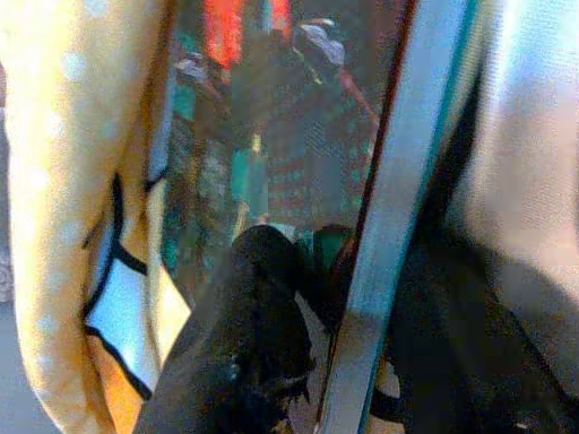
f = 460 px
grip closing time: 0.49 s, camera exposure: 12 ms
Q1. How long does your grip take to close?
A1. My grip closing time is 0.49 s.

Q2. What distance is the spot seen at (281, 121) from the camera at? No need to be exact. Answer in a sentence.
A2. The depth of the spot seen at (281, 121) is 11 cm.

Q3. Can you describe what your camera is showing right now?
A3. I see two dark gripper fingers at the bottom, yellow fabric with a printed design on the left, a shiny straight strip right of the middle, and a dark, blurry area with red and green patches behind.

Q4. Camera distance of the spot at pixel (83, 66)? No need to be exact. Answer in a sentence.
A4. The depth of the spot at pixel (83, 66) is 19 cm.

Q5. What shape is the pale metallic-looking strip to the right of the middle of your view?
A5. It is a long, straight, narrow bar that leans slightly.

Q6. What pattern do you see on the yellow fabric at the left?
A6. Pale dots.

